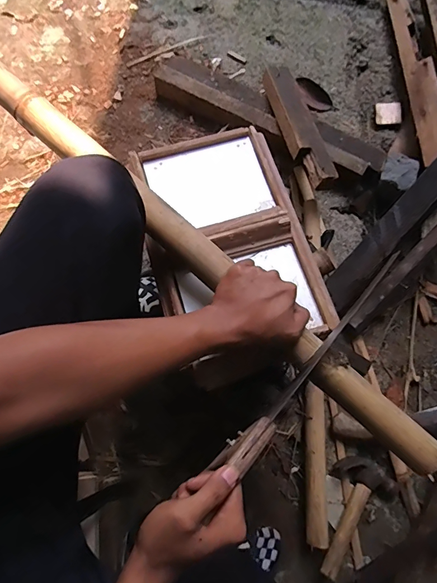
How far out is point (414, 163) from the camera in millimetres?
899

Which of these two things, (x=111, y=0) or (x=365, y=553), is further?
(x=111, y=0)

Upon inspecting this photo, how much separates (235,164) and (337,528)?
0.67 metres

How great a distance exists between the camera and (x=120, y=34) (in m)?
1.04

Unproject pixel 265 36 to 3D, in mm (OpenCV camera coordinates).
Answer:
(120, -659, 1058)

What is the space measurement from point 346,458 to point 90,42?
3.810 feet

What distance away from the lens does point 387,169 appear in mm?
886

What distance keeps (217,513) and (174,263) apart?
0.32 metres

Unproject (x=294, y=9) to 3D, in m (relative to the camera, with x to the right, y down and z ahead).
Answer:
(0.199, -0.747, 1.091)

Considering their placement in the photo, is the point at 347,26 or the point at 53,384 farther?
the point at 347,26

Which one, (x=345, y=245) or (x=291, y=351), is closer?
(x=291, y=351)

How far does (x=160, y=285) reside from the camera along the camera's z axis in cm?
56.2

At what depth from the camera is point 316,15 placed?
1.09 meters

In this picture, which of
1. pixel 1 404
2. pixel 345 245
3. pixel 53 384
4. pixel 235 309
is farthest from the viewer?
pixel 345 245

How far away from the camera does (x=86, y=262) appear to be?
1.265 feet

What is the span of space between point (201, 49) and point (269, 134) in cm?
33.0

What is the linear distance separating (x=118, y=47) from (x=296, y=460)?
1.08m

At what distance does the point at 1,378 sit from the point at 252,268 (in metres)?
0.29

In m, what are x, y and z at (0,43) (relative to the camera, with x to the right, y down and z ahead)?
(-0.563, -0.635, 1.021)

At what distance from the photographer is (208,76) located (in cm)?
96.8

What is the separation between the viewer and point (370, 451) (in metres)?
0.78

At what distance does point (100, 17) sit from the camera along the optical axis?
1.06 m

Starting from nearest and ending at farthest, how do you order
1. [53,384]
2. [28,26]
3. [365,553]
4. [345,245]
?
1. [53,384]
2. [365,553]
3. [345,245]
4. [28,26]
